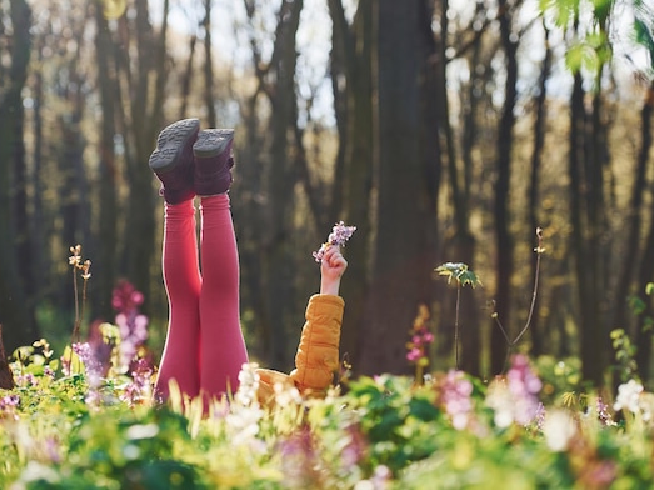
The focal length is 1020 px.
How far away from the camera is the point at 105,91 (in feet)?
51.8

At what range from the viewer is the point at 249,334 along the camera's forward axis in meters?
25.5

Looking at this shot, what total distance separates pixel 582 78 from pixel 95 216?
64.9 feet

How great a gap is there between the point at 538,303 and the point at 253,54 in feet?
22.8

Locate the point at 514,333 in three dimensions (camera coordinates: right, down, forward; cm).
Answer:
(349, 164, 1906)

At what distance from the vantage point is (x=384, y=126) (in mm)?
9155

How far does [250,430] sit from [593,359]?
1112 centimetres

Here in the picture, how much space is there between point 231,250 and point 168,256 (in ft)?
1.24

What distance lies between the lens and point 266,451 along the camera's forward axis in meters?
3.39

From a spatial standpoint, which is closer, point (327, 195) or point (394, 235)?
point (394, 235)

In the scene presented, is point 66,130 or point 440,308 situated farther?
point 66,130

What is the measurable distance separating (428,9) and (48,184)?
2199 centimetres

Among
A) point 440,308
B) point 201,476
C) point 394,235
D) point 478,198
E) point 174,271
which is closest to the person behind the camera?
point 201,476

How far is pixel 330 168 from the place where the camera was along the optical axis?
1107 inches

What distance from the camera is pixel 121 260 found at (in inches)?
950

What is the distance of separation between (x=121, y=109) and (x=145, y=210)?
263cm

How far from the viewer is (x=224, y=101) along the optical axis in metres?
27.6

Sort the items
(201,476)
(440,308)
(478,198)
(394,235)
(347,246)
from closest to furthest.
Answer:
(201,476), (394,235), (347,246), (440,308), (478,198)

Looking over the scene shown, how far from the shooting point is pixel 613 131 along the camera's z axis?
26.9 meters

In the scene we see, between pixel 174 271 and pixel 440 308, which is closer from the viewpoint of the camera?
pixel 174 271

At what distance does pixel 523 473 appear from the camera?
2.57m

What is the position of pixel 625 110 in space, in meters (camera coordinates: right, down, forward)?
(7.06, -3.17, 24.19)

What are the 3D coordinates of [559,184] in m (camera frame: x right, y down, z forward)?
(6.21, -1.62, 27.34)
